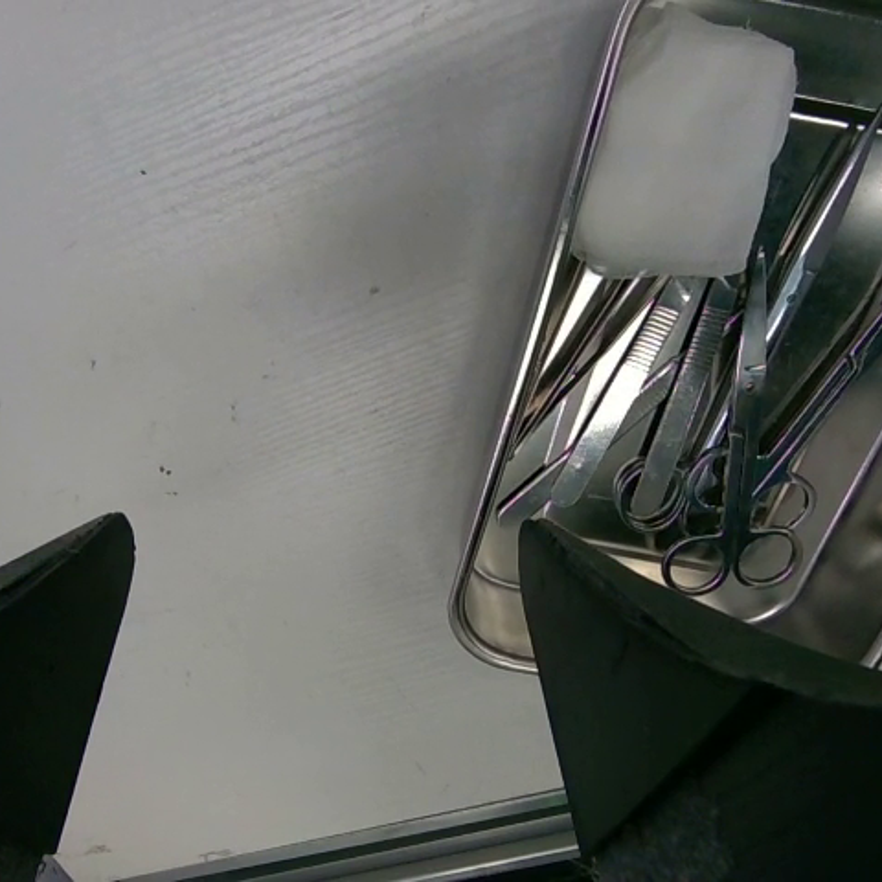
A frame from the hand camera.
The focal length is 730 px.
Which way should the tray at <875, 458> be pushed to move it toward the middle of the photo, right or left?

left

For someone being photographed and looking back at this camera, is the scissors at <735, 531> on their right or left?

left

